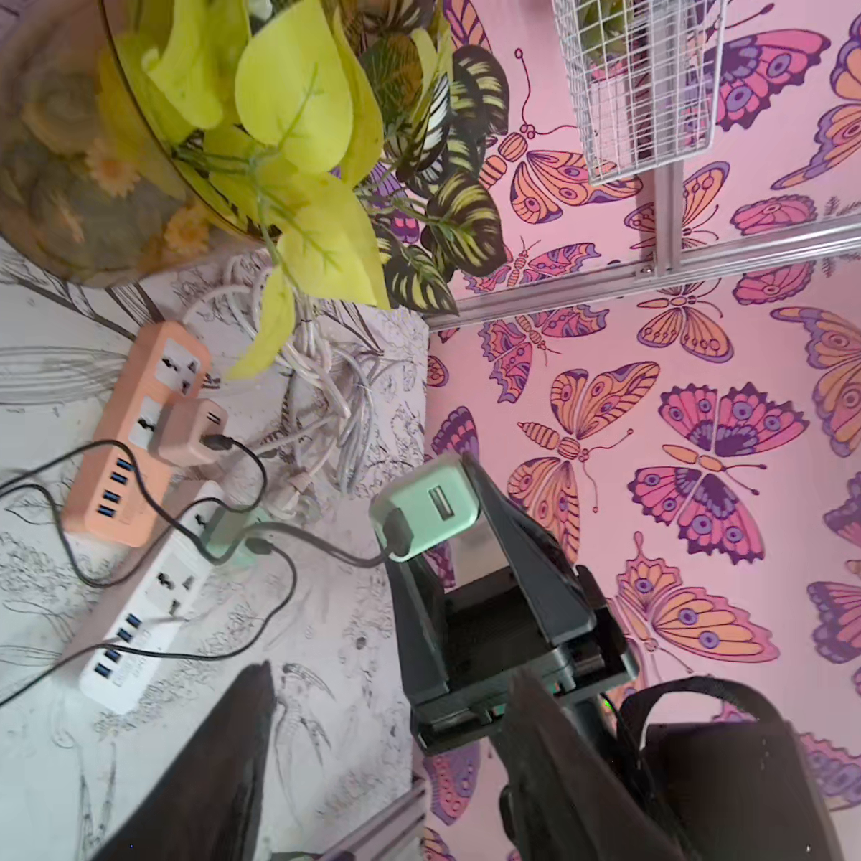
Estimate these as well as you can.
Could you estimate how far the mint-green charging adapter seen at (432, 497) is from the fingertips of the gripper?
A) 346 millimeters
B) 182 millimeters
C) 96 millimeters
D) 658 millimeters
C)
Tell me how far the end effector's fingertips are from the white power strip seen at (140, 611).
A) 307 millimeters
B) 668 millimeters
A)
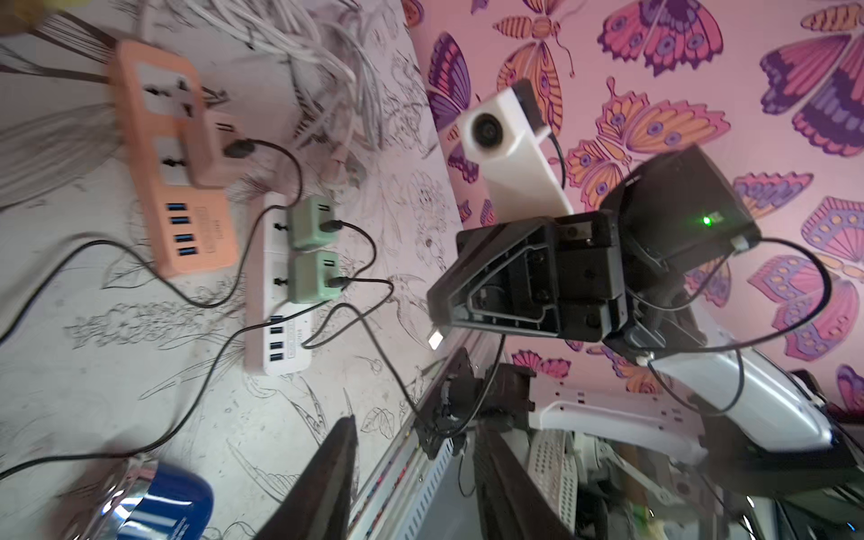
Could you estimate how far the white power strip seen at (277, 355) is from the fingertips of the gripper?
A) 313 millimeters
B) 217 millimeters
B)
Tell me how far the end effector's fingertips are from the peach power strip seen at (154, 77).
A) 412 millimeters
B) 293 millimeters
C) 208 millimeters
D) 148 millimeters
B)
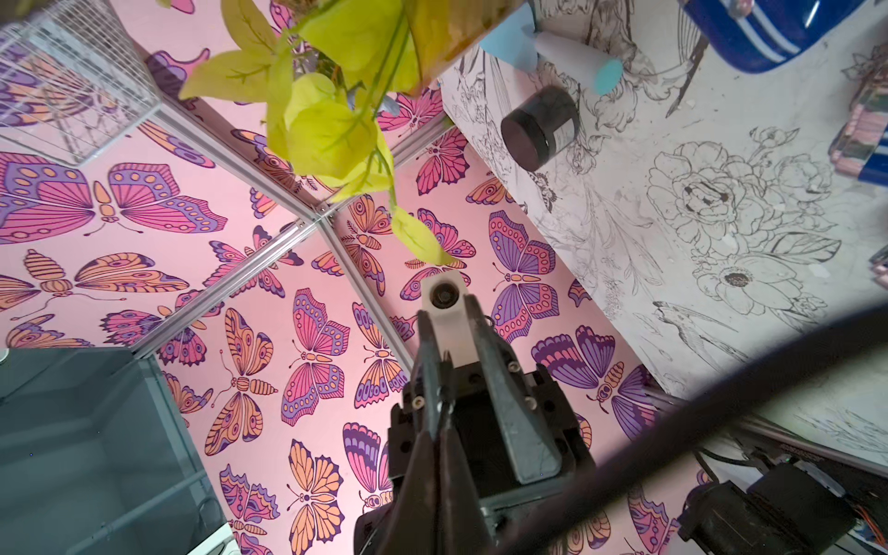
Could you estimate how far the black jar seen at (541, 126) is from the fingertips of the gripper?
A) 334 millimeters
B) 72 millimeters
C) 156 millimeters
A)
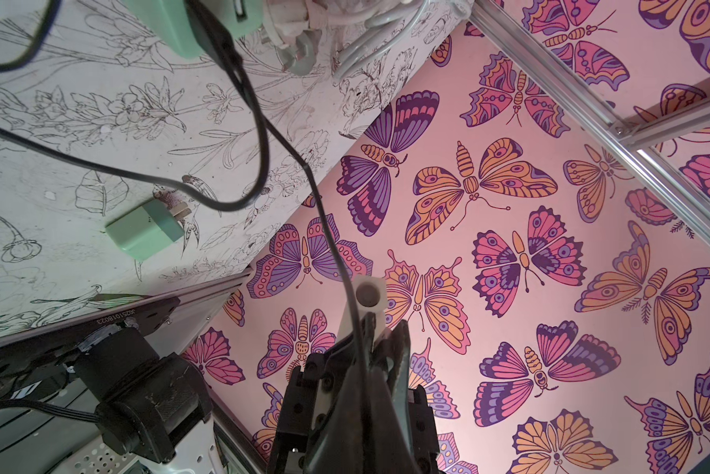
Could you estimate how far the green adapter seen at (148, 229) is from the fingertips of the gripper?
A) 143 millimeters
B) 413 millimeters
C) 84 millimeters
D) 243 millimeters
D)
